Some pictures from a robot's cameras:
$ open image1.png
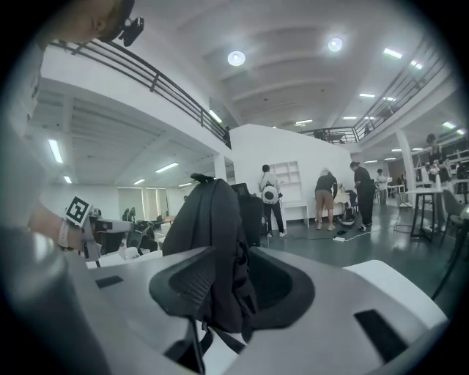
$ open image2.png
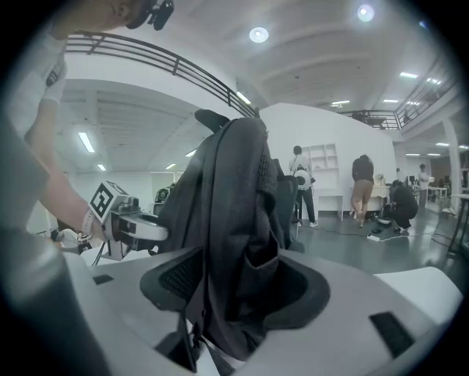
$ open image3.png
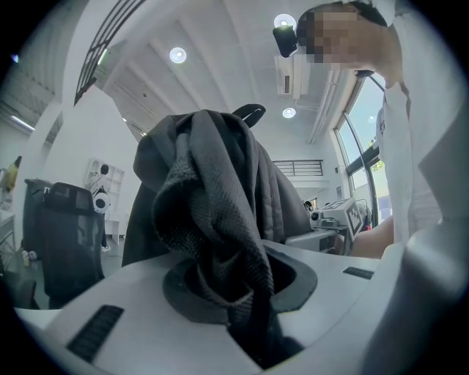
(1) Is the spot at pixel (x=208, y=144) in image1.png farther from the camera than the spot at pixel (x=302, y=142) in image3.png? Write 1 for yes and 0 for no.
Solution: 0
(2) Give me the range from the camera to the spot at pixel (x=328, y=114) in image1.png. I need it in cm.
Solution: around 498 cm
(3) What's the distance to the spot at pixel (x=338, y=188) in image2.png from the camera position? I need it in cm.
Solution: around 212 cm
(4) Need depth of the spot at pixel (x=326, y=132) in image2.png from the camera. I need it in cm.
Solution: around 220 cm
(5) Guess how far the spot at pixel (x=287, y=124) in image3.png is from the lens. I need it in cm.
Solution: around 443 cm
